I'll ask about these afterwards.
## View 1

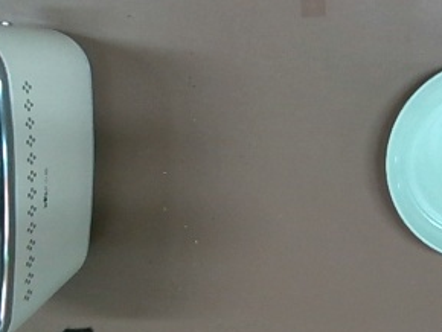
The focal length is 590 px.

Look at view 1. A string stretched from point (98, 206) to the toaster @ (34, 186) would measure 15.4 cm.
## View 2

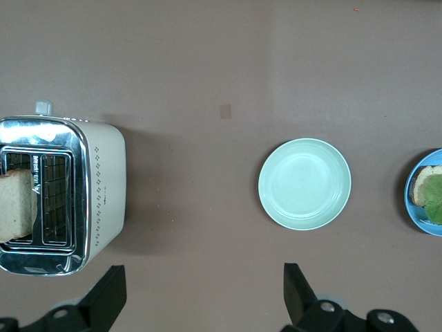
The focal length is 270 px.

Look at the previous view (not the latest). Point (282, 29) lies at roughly 56.2 cm from the camera.
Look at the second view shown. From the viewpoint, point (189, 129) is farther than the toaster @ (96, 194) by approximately 14.4 cm.
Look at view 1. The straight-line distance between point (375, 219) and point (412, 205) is 4.1 cm.
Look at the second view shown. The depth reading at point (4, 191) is 37.5 cm.
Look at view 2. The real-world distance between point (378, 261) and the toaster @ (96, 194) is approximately 61.7 cm.
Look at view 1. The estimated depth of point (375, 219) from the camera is 58.5 cm.
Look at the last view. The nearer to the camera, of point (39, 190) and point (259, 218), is point (39, 190).
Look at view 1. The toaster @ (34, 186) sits 46.9 cm from the camera.
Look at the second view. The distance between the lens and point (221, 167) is 58.5 cm.
